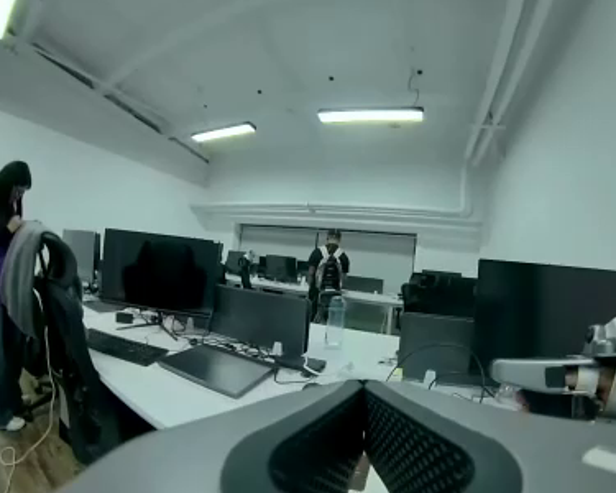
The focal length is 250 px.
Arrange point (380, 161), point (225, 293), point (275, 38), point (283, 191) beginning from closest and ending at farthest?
point (225, 293) → point (275, 38) → point (380, 161) → point (283, 191)

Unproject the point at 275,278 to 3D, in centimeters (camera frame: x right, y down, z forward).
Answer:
(-60.9, 58.3, 457.1)

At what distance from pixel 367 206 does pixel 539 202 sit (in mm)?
2117

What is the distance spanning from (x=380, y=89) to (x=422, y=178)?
145.2cm

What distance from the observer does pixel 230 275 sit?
4.31 m

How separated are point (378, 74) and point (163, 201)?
4142 mm

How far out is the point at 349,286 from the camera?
384.3 cm

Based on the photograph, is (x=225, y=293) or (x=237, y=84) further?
(x=237, y=84)

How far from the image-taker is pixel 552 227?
1.26 meters

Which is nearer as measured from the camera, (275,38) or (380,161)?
(275,38)

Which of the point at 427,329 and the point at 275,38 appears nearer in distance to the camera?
the point at 427,329

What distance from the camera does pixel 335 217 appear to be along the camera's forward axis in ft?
13.12

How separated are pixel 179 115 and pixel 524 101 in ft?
16.49

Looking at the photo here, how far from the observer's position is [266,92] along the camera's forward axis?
3211mm

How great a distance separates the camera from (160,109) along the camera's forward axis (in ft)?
12.64

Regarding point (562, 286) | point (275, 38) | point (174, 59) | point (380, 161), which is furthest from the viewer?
point (380, 161)

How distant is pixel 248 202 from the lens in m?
4.31

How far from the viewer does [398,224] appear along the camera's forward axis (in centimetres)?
355.3

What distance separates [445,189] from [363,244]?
155.9 cm

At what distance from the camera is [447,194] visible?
10.659 ft

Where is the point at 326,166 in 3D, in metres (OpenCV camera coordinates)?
(0.282, -1.366, 4.154)

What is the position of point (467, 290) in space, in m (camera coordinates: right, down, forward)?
(1.025, 0.283, 1.377)

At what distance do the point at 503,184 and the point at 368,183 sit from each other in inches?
78.53
